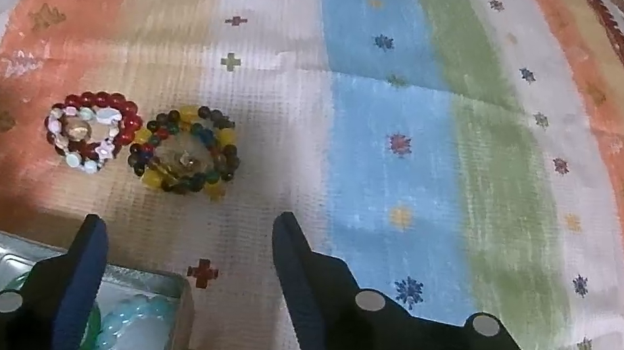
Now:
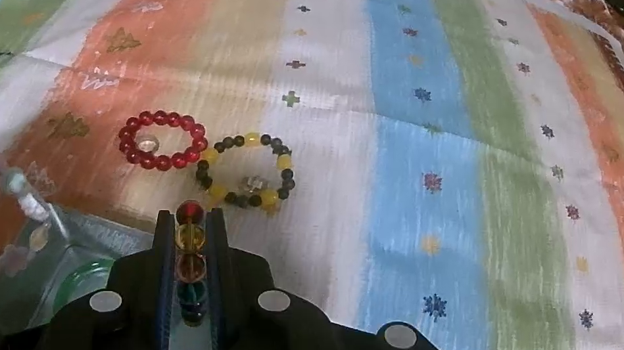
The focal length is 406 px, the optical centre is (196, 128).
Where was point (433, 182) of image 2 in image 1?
[401, 144]
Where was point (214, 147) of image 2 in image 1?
[147, 126]
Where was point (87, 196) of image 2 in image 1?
[16, 198]
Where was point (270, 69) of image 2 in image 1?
[207, 29]
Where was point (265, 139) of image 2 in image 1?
[203, 112]
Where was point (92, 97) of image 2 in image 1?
[16, 85]
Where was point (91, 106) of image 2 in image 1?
[16, 95]
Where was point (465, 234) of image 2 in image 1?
[441, 202]
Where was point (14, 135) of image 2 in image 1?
out of view
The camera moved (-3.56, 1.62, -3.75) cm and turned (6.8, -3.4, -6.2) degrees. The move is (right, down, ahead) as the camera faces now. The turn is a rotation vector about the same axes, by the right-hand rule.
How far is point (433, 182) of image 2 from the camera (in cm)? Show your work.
In image 1: (401, 144)
Lens distortion: too large to triangulate
Estimated depth ≈ 30.8 cm
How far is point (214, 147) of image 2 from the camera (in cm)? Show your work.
In image 1: (147, 126)
Lens distortion: small
Without the rotation = (147, 126) rotated by (-6.8, 3.4, 6.2) degrees = (169, 170)
Parallax in x = 169 − 214 = -45 px
Pixels from centre = 169 − 196 = -27 px
Depth = (focal length × move right − pixels from centre × move ahead) ÷ parallax = (406 × (-3.56) − (-27) × (-3.75)) ÷ (-45) = (-1445.36 − 101.25) ÷ (-45) = -1546.61 ÷ (-45) = 34.4 cm
